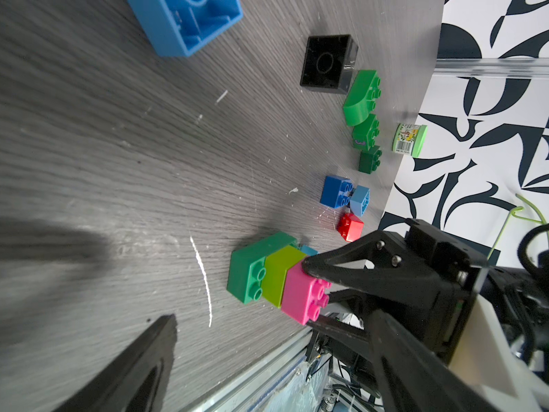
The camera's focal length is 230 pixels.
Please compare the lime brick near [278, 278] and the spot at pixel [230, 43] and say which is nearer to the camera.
The spot at pixel [230, 43].
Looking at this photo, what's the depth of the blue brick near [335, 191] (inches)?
Approximately 10.2 in.
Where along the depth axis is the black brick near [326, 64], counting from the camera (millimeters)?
Approximately 158 mm.
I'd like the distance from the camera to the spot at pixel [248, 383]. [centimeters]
Approximately 26.2 cm.
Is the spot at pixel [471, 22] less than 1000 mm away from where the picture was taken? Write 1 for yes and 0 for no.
1
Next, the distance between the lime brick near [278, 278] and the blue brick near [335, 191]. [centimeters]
Approximately 13.2 cm.
